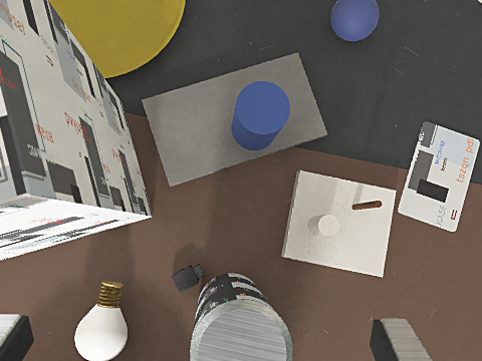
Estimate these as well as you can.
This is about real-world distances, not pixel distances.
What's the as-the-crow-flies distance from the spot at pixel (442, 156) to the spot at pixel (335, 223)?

13 cm

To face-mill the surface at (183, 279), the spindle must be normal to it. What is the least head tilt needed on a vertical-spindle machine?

1°

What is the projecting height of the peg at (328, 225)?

3 cm

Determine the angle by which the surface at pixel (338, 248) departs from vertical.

90°

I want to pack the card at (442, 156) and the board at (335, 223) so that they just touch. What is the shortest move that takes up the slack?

1 cm

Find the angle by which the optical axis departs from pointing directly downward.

7°

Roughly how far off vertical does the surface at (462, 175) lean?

90°

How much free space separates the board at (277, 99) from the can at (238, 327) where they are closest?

8 cm

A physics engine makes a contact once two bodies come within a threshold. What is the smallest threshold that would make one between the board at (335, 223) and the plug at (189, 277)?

6 cm

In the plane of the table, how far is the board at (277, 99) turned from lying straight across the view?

19°

